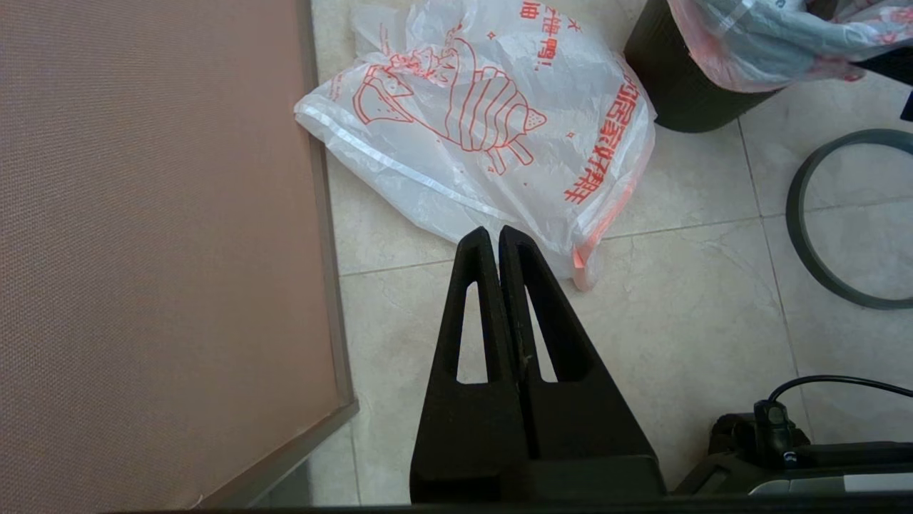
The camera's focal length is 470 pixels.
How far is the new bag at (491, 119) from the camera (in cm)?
60.4
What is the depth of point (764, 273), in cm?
66.2
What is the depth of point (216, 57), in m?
0.414
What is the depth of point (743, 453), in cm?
50.1
